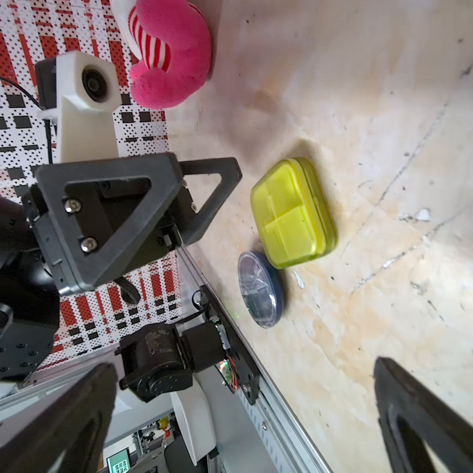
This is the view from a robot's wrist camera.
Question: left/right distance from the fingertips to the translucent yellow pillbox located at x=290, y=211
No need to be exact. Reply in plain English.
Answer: Best guess: 3 centimetres right.

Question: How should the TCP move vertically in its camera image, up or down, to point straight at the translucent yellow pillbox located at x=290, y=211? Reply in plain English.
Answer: I'd say up.

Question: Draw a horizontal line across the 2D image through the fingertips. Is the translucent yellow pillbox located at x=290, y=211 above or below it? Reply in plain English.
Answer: The translucent yellow pillbox located at x=290, y=211 appears above the fingertips in the 2D image.

